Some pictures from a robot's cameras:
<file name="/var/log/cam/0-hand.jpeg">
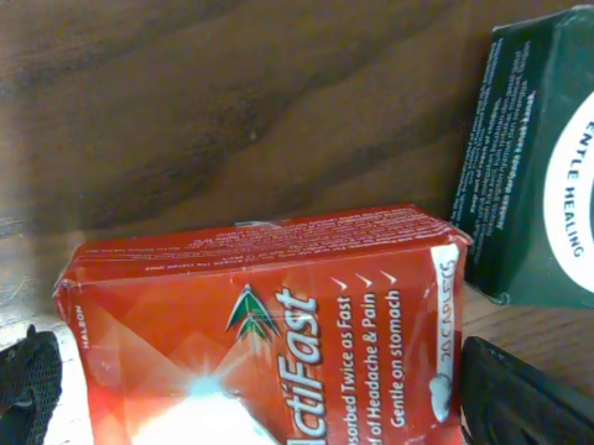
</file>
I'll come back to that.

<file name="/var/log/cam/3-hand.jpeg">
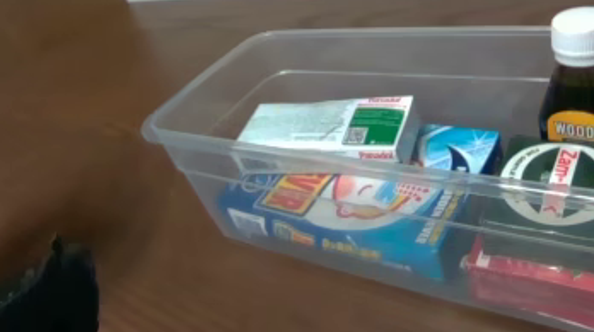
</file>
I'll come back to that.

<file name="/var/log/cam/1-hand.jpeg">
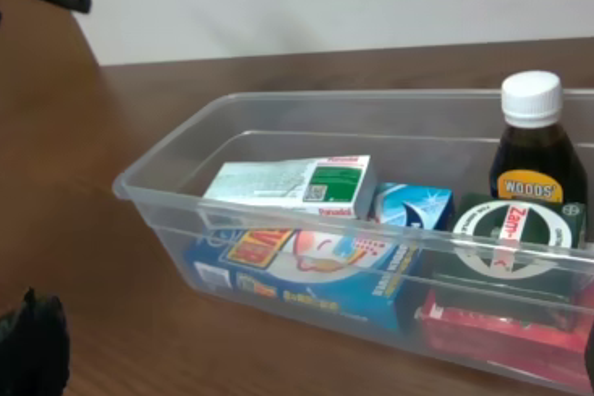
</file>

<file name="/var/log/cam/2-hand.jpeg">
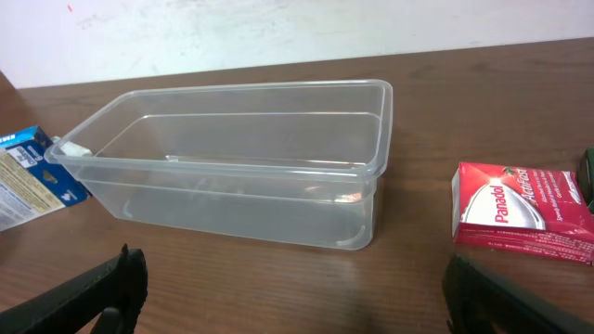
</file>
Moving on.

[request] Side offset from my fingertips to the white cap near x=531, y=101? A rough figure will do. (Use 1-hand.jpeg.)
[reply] Right by 0.10 m.
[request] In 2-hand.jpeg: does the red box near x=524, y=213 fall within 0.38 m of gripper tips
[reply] Yes.
